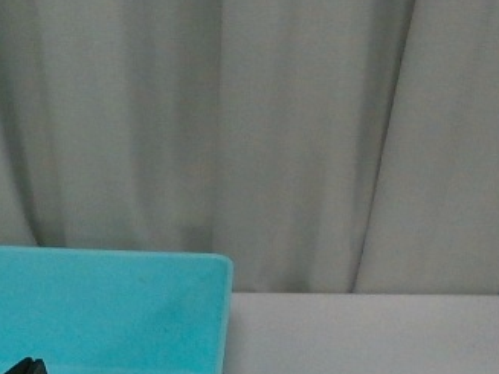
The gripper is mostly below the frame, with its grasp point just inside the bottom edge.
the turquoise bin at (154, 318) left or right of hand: Left.
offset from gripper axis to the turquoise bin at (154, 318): 6.1 cm to the left, 20.0 cm down.
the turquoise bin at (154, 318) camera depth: 43.5 cm.
